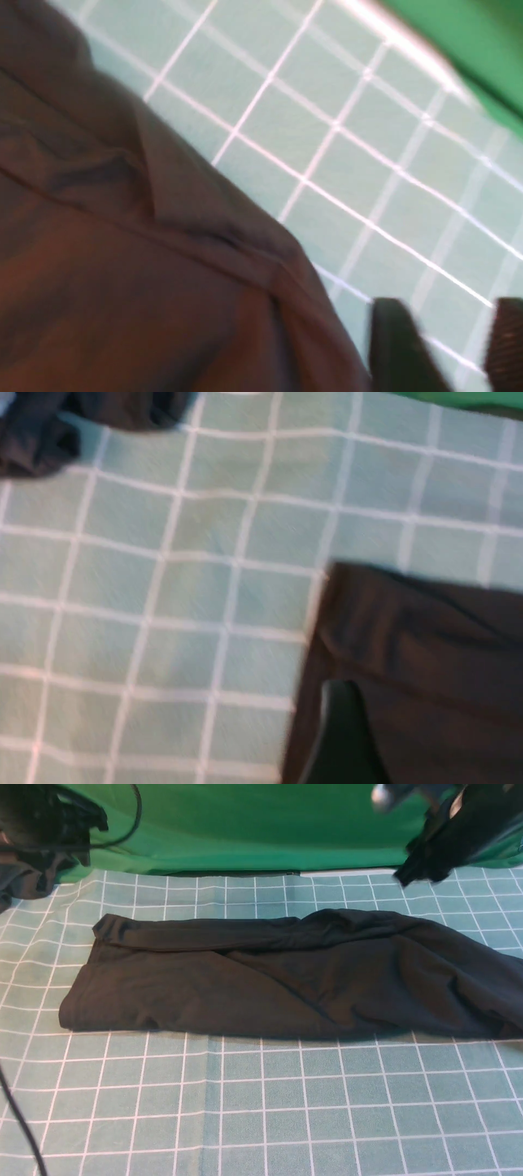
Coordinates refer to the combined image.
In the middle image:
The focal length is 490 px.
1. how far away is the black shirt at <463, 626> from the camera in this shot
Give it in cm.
Estimated at 26.8cm.
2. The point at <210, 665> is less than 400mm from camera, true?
yes
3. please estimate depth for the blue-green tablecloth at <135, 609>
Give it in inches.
10.4in from the camera.
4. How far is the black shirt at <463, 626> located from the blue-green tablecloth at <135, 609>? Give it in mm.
Just about 178mm.
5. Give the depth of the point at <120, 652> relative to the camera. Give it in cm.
Somewhere near 26.2cm.
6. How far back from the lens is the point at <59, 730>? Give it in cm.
Maybe 25.8cm.
